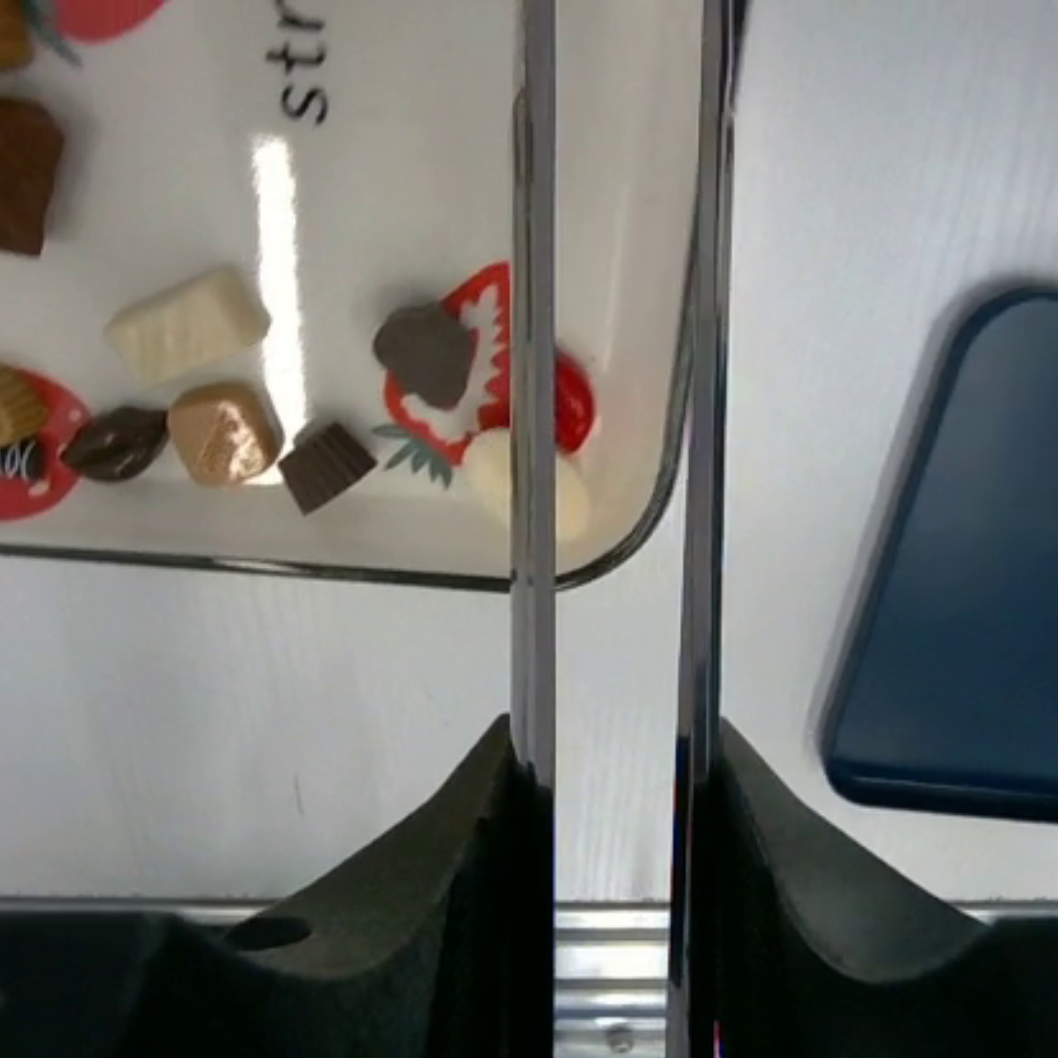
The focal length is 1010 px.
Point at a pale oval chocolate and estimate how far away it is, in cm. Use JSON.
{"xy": [220, 432], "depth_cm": 27.5}
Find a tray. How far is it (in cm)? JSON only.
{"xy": [345, 177], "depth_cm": 25.3}
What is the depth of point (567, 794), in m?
0.367
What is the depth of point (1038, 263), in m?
0.278
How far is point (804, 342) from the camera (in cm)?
28.5
